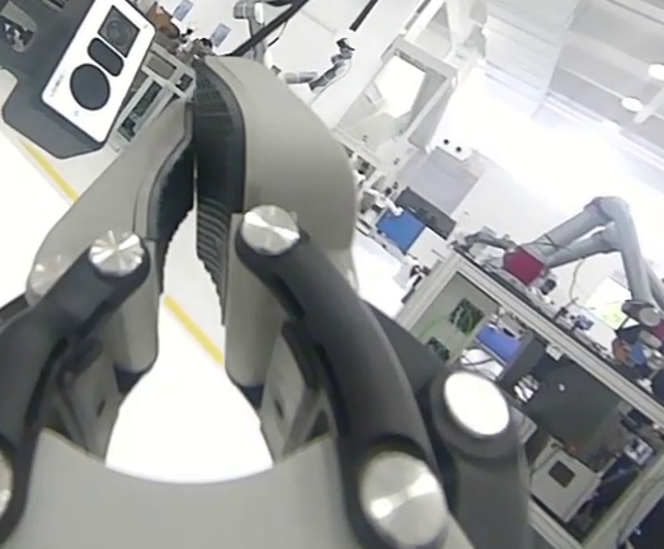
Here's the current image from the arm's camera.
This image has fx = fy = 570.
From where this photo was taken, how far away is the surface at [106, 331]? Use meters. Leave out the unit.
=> 0.08
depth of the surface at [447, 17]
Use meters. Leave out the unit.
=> 6.95
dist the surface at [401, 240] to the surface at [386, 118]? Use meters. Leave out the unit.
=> 1.42
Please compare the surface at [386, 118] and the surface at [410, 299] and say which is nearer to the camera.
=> surface at [410, 299]
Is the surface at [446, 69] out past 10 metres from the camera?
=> No.
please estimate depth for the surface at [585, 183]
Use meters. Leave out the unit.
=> 7.22
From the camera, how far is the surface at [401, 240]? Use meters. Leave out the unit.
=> 6.98
